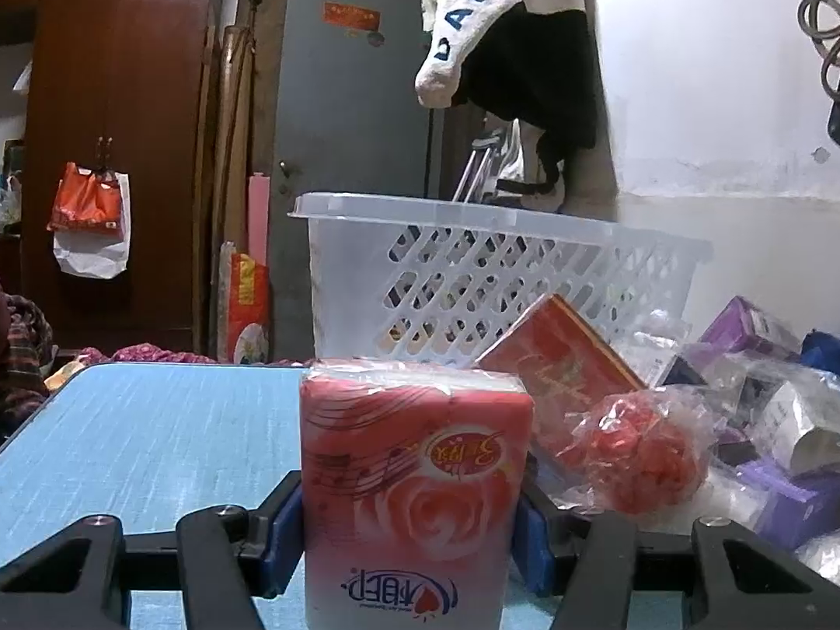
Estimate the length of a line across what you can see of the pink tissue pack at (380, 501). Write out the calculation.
Real span ≈ 5.0 cm
Endpoints: (302, 499), (515, 507)
Apparent span = √((515 − 302)² + (507 − 499)²) = 213 px
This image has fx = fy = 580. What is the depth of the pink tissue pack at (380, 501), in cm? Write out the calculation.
Distance = focal length × real span ÷ apparent span = 580 × 5.0 ÷ 213 = 13.6 cm
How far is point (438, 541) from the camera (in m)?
0.131
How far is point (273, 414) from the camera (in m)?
0.342
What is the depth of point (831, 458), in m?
0.199
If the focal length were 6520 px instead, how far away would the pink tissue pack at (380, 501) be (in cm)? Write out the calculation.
Distance = focal length × real span ÷ apparent span = 6520 × 5.0 ÷ 213 = 153.1 cm
